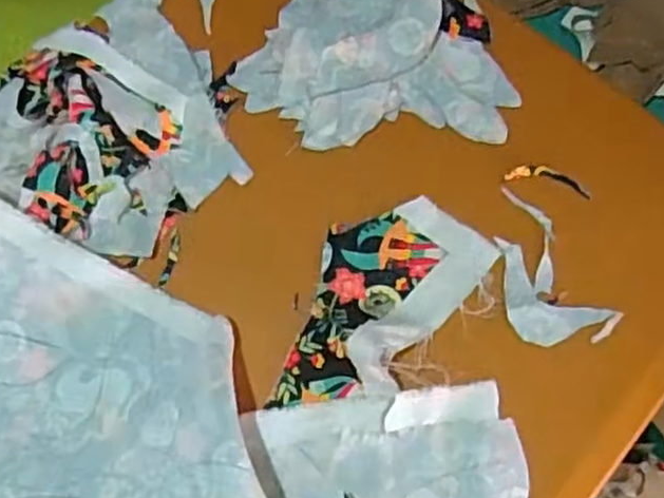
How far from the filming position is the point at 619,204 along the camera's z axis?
0.52 metres

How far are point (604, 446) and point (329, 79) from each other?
0.30 m

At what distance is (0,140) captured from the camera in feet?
1.86

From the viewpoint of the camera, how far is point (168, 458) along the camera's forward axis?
0.46 meters

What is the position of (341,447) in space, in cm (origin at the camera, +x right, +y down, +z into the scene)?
(0.6, 11.8, 47.3)

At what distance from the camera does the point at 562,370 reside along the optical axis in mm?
488

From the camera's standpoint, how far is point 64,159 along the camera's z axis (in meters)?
0.56

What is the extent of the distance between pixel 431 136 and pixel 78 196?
248mm

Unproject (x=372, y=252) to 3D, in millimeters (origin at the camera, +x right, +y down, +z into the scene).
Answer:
(26, 2, 524)

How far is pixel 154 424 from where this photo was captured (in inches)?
18.40

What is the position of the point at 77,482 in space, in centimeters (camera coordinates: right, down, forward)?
(-15.1, 13.8, 47.2)

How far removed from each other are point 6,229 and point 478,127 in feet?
1.06

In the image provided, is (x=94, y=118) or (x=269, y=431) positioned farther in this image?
(x=94, y=118)

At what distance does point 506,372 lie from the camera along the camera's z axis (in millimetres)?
490

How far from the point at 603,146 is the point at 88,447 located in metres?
0.39

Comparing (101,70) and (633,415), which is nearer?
(633,415)

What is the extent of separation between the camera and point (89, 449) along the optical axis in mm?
485

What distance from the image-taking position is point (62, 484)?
1.557ft

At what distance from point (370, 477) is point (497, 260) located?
0.530 feet

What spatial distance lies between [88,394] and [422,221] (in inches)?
9.53

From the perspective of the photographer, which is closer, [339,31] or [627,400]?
[627,400]
